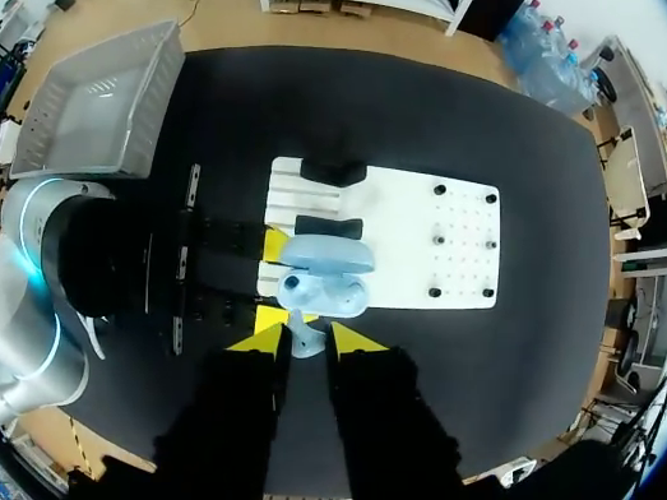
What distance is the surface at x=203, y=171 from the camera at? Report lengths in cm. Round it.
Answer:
29 cm
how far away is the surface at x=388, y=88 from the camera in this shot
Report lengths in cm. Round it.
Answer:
31 cm
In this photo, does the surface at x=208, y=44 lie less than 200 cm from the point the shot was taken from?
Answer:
yes
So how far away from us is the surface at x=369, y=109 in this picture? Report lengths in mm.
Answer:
308 mm
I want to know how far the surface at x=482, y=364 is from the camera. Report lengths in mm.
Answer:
306 mm
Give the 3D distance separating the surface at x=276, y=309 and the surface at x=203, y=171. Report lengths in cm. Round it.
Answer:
23 cm
